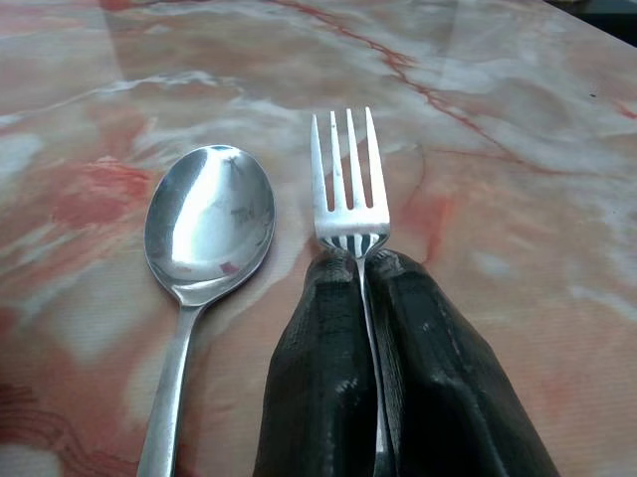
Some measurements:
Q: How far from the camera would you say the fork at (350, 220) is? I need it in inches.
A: It's 5.2 inches away.
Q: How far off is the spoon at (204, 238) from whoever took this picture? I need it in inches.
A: It's 4.2 inches away.
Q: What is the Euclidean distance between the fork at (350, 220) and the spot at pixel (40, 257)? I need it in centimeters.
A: Approximately 9.7 centimeters.
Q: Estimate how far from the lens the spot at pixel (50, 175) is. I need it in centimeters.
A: The camera is 15.5 centimeters from the spot at pixel (50, 175).
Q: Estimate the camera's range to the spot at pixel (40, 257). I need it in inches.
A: Looks like 4.8 inches.
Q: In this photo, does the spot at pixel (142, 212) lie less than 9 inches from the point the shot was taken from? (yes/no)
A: Yes.
